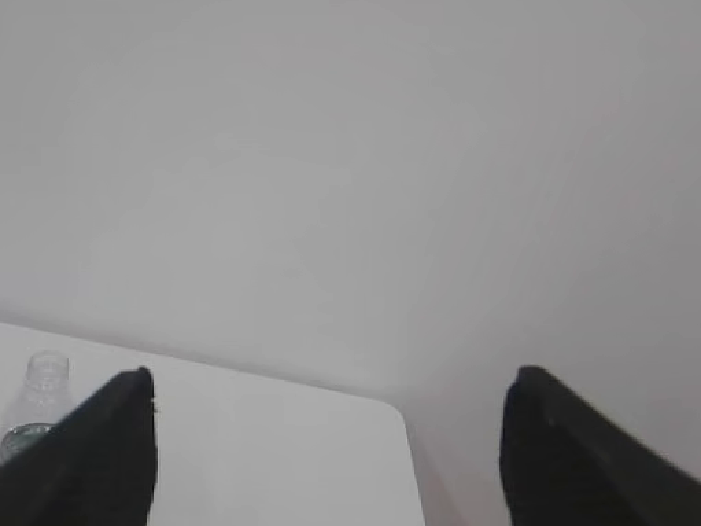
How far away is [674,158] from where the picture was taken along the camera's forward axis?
69.5cm

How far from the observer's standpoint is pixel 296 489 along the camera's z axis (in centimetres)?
70.8

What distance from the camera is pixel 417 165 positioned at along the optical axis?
0.703 m

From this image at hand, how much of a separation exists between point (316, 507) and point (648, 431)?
0.452 m

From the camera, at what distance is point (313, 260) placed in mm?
766

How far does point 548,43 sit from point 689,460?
59.6 centimetres

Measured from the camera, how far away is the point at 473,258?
2.492 feet

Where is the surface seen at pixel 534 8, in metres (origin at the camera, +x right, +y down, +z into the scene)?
(0.169, -0.233, 0.622)

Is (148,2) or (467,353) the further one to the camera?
(467,353)

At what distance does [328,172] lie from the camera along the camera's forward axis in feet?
2.325

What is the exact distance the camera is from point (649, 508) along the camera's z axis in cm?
8.2

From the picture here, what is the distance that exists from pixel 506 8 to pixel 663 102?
18.3 cm

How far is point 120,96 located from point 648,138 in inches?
20.74

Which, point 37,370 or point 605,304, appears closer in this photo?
point 37,370

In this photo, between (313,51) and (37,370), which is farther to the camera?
(313,51)

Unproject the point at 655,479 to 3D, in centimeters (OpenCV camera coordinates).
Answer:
(3.9, 2.7, 8.8)

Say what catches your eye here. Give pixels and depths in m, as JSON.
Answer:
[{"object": "bottle", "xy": [32, 419], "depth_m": 0.524}]

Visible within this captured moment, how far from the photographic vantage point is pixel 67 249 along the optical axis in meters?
0.750
